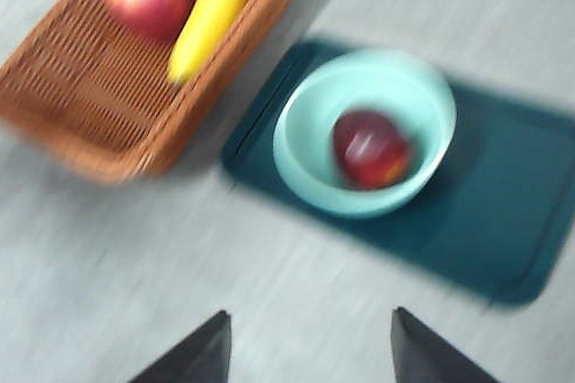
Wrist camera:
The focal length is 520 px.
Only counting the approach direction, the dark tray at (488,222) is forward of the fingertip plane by 23.3 cm.
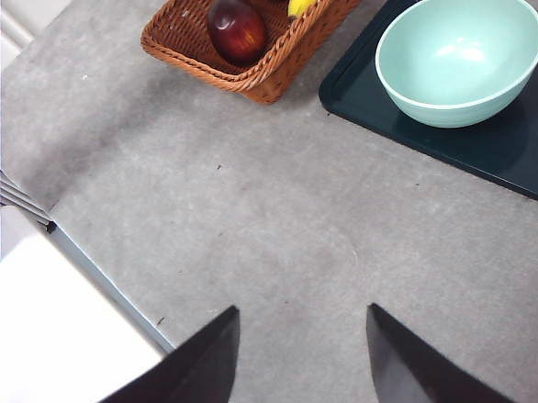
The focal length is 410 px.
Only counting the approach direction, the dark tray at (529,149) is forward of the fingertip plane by 21.3 cm.
